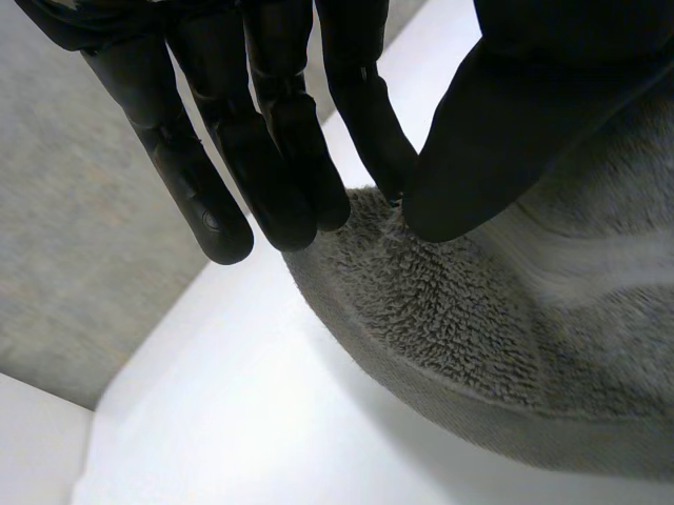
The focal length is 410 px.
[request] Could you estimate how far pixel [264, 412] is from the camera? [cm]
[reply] 29.6cm
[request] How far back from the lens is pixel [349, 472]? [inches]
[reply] 8.4in
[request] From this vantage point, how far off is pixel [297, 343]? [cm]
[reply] 32.1cm
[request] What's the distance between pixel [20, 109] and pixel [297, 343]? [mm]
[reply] 471mm
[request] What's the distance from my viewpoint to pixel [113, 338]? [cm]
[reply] 61.4cm
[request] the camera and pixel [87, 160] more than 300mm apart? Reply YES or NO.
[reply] YES
